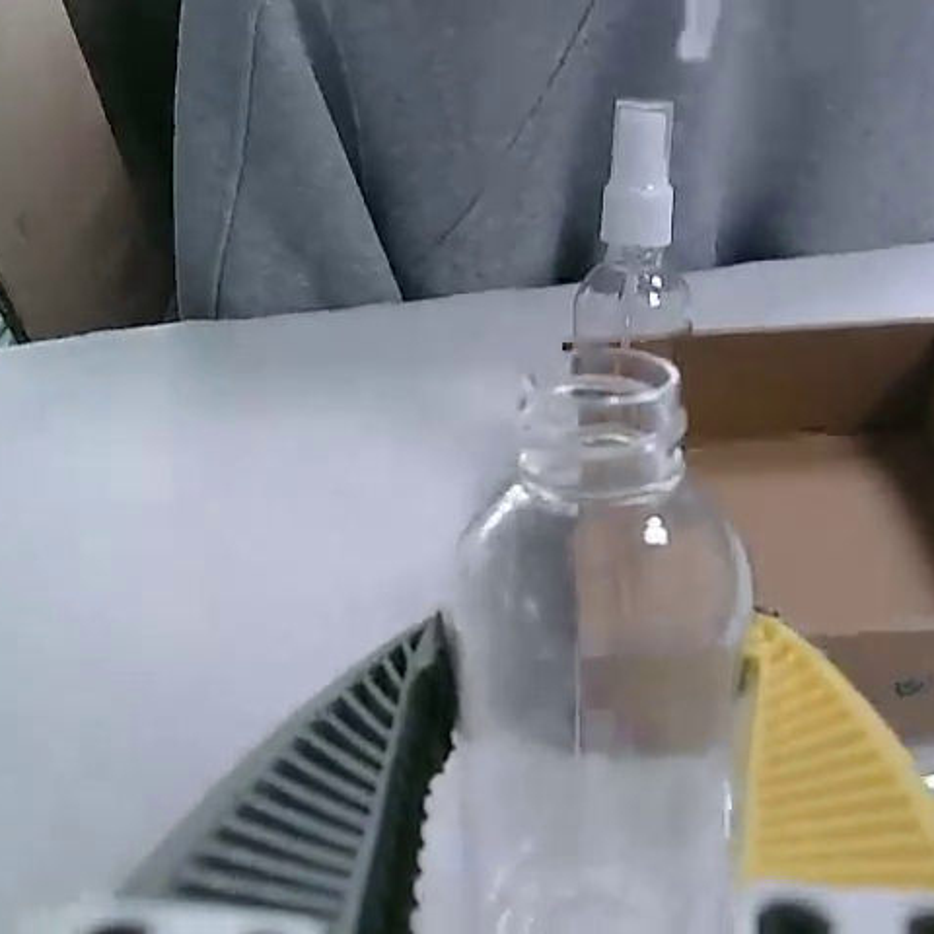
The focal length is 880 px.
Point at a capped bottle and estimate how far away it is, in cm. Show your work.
Location: (629, 265)
Edges: (631, 100), (631, 341)
Apparent span = 341 - 100 = 241 px
Physical span ≈ 8.6 cm
Depth = focal length * physical span / apparent span = 880 * 8.6 / 241 = 31.4 cm
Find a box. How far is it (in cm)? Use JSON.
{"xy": [839, 514], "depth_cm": 40.4}
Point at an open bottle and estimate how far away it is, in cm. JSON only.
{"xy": [596, 584], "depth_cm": 11.7}
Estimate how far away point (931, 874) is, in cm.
8.0
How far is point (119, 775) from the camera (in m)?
0.311
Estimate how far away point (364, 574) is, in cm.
38.3
